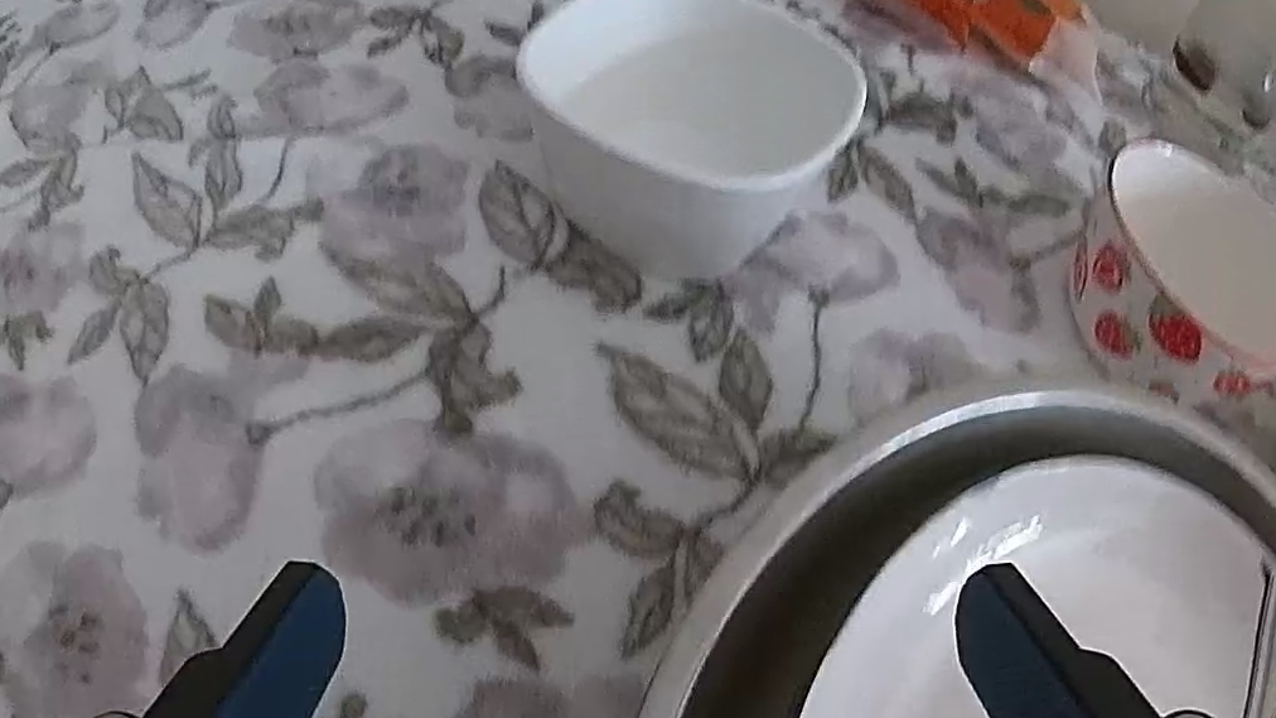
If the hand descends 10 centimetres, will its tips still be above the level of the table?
No.
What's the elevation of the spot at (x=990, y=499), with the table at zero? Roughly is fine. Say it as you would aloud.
Six centimetres.
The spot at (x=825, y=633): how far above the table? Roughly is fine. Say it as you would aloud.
Six centimetres.
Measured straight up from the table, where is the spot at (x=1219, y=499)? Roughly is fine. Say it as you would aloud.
Six centimetres.
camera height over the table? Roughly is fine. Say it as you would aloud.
Twenty-one centimetres.
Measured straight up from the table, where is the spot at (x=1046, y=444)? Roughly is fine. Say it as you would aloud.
Six centimetres.
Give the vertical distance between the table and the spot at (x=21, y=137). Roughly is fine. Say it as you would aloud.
Zero centimetres.
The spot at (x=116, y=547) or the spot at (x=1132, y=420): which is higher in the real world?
The spot at (x=1132, y=420).
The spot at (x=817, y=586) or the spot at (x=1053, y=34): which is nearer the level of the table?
The spot at (x=1053, y=34).
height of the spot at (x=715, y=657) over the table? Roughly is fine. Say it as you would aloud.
Six centimetres.
